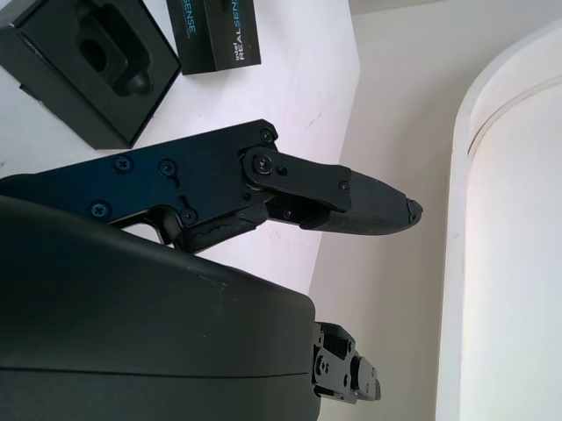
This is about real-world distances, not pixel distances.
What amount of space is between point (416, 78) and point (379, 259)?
72.0cm

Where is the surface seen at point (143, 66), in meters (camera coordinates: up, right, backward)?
(0.099, -0.099, -0.234)

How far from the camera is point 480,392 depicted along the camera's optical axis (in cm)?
79.6

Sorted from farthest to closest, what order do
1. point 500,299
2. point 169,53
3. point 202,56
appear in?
1. point 500,299
2. point 202,56
3. point 169,53

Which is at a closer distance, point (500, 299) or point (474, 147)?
point (500, 299)

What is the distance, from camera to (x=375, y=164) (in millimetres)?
1227

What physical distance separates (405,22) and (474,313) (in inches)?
46.63

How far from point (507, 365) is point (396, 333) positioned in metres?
0.27

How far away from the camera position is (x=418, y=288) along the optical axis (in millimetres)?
1007

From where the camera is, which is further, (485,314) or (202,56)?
(485,314)

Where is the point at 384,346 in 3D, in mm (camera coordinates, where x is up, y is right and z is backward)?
(-385, 271, -975)

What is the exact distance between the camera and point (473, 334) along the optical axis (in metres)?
0.85

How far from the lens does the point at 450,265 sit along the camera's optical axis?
31.16 inches

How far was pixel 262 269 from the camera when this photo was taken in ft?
1.75

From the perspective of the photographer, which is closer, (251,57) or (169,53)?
(169,53)

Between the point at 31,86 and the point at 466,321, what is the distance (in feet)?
3.17

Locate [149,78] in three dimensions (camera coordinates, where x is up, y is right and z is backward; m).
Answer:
(0.092, -0.096, -0.236)

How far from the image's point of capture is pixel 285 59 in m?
0.54

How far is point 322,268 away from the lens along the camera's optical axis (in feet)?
3.70

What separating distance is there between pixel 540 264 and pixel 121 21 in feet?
3.30

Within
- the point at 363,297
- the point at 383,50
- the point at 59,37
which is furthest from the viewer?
the point at 383,50

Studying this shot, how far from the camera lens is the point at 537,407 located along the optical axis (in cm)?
74.7

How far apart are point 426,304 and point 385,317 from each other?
120 millimetres
